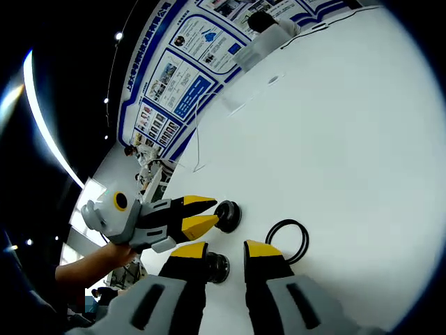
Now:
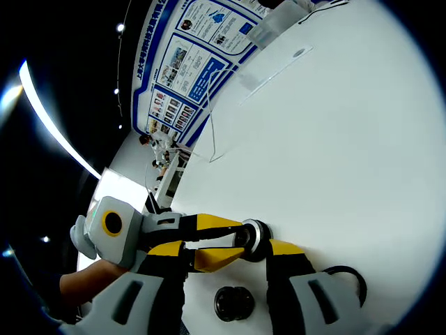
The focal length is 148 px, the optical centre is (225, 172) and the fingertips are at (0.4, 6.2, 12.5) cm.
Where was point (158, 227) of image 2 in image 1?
[154, 210]
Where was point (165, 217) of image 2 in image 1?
[159, 203]
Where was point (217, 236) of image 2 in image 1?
[200, 212]
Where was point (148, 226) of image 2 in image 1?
[146, 211]
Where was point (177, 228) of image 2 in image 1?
[169, 207]
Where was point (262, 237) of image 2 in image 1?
[233, 214]
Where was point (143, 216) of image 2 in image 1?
[141, 205]
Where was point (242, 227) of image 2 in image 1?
[219, 205]
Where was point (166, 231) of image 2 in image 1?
[161, 211]
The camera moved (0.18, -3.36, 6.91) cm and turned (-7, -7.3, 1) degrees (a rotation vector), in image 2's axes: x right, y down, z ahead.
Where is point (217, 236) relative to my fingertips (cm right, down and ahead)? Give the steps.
Match in image 1: (200, 212)
Lens distortion: small
With the camera's turn undone = (200, 212) rotated by (7, 7.3, -1) degrees = (220, 193)
Disparity in y = 193 - 236 = -43 px
Pixels from centre = 193 - 172 = 21 px
Depth = (focal length * move down - pixels from centre * move ahead) / disparity = (148 * (-3.36) - 21 * 6.91) / (-43) = (-497.28 - 145.11) / (-43) = -642.39 / (-43) = 14.9 cm
Right of the camera ≈ -0.9 cm
Down from the camera ≈ 6.8 cm
Offset = (right, down, depth) - fingertips = (-0.9, 6.8, 14.9) - (0.4, 6.2, 12.5) = (-1.3, 0.6, 2.4) cm
Between the fingers? no
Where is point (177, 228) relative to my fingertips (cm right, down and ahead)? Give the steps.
Match in image 1: (169, 207)
Lens distortion: small
With the camera's turn undone = (169, 207) rotated by (7, 7.3, -1) degrees = (191, 188)
Disparity in y = 188 - 228 = -40 px
Pixels from centre = 188 - 172 = 16 px
Depth = (focal length * move down - pixels from centre * move ahead) / disparity = (148 * (-3.36) - 16 * 6.91) / (-40) = (-497.28 - 110.56) / (-40) = -607.84 / (-40) = 15.2 cm
Right of the camera ≈ -5.5 cm
Down from the camera ≈ 6.3 cm
Offset = (right, down, depth) - fingertips = (-5.5, 6.3, 15.2) - (0.4, 6.2, 12.5) = (-5.9, 0.1, 2.7) cm
Between the fingers? no
